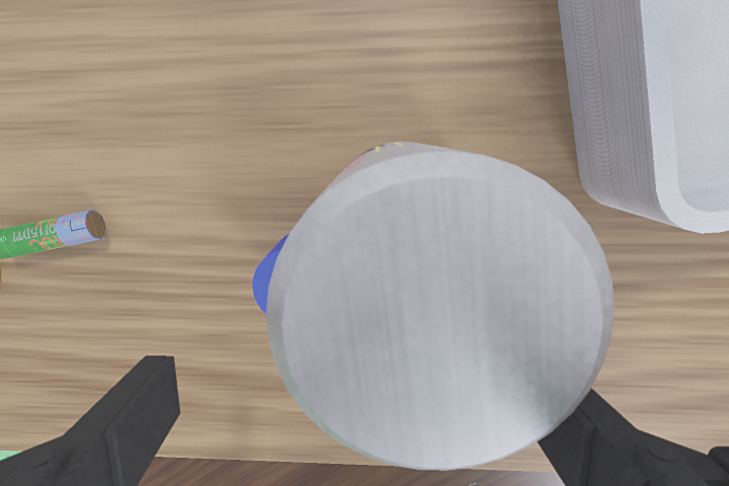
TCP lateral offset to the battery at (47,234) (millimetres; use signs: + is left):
136
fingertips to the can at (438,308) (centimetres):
5.7
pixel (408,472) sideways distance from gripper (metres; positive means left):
-0.034
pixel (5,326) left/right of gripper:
left
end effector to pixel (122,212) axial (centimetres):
9.2
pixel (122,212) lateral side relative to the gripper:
left
